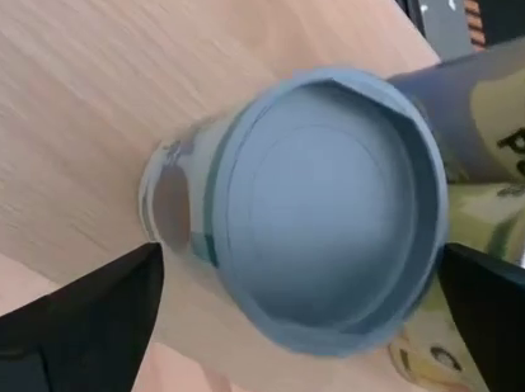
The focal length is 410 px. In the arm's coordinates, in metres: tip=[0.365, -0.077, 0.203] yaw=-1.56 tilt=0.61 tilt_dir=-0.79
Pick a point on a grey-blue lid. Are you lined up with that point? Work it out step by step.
Grey-blue lid: pixel (318, 222)
Where the gripper would land if lowered vertically: (309, 256)
Error right in the picture ≈ -0.005 m (measured in the arm's xy plane; from this camera angle, the point appears right of the landing spot)
Error up in the picture ≈ 0.010 m
Picture right, in the arm's axes = (cos(yaw), sin(yaw)) = (cos(-1.56), sin(-1.56)) = (0.011, -1.000)
Picture up, in the arm's axes = (-sin(yaw), cos(yaw)) = (1.000, 0.011)
Move = error right × picture right + error up × picture up = -0.005 × (0.011, -1.000) + 0.010 × (1.000, 0.011) = (0.010, 0.005) m
Target = tip + move = (0.365, -0.077) + (0.010, 0.005) = (0.375, -0.072) m
Length of the move = √(0.010² + 0.005²) = 0.011 m
Lined up (within 0.02 m)? 0.011 < 0.02, so yes
